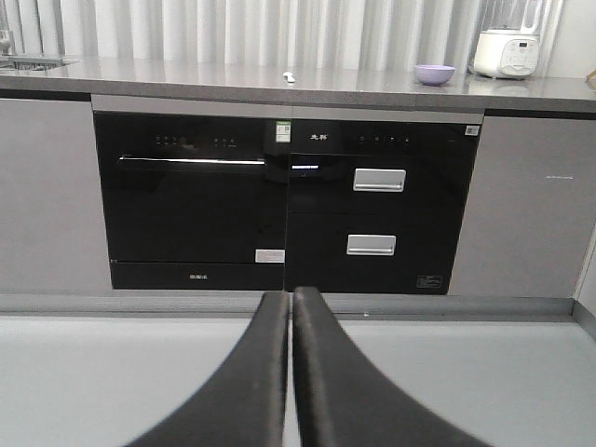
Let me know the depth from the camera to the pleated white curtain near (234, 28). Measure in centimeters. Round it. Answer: 191
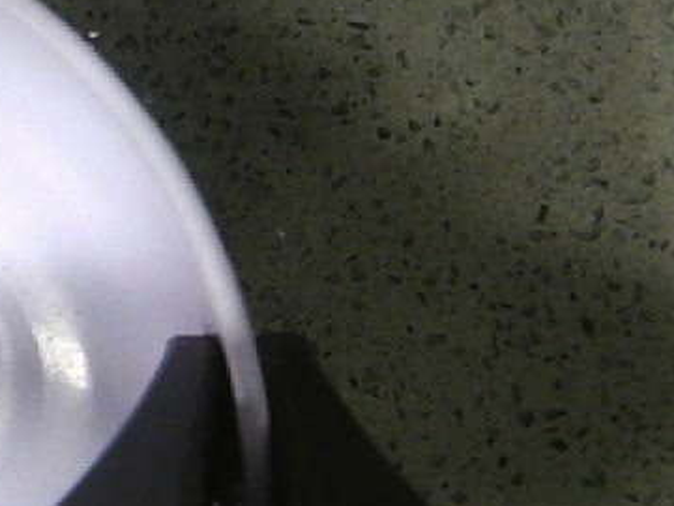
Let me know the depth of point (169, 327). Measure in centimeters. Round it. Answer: 14
